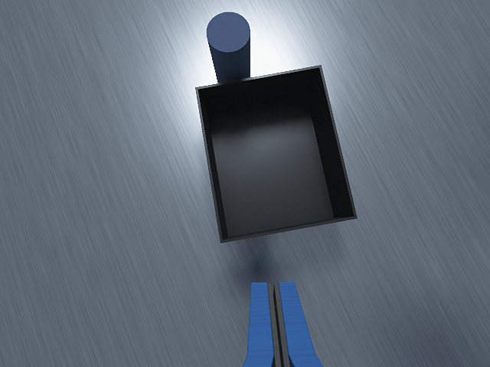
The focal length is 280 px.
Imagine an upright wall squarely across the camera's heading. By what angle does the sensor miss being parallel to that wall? 82 deg
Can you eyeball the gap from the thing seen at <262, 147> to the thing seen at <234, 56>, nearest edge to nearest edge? 6 mm
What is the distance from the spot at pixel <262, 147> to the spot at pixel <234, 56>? 83 mm
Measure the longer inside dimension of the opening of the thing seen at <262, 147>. 110 mm
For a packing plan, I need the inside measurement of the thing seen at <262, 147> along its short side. 90 mm
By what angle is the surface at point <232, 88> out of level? 90 deg
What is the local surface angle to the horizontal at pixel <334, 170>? 90 deg
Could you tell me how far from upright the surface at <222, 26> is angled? 90 deg
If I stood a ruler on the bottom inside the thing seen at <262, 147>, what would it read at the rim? 47 mm
